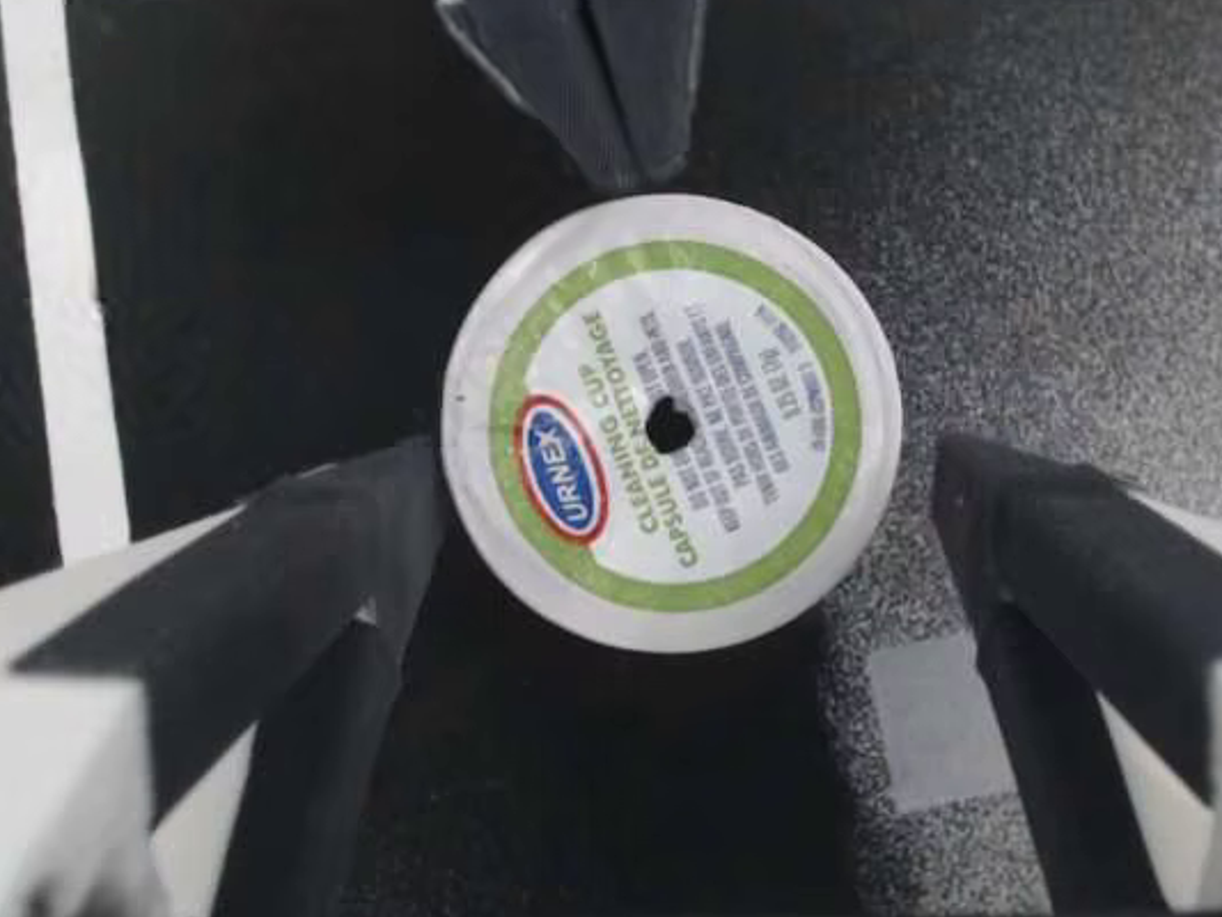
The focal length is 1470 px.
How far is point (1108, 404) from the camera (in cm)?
19.3
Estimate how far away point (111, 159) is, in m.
0.19
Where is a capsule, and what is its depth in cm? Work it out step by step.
Position in the image: (672, 420)
Endpoints: (443, 424), (899, 424)
Size in pixels = 899 − 443 = 456 px
True size ≈ 4.9 cm
Depth = focal length × true size / size in pixels = 1470 × 4.9 / 456 = 15.8 cm
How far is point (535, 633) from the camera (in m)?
0.19
